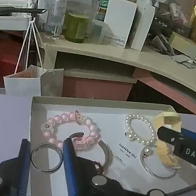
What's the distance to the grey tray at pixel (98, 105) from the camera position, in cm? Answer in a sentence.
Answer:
The estimated depth of the grey tray at pixel (98, 105) from the camera is 35.2 cm.
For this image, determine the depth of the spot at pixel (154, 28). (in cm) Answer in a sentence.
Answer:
The spot at pixel (154, 28) appears at a camera distance of 92.7 cm.
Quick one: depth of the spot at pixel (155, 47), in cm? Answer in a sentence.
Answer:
The spot at pixel (155, 47) appears at a camera distance of 88.9 cm.
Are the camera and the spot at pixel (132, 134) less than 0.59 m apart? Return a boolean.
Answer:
True
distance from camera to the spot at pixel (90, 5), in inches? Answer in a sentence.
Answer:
Measured from the camera, the spot at pixel (90, 5) is 25.4 in away.
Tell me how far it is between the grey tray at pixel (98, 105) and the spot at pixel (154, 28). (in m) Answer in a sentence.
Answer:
A straight line from the grey tray at pixel (98, 105) to the spot at pixel (154, 28) would be 0.751 m long.
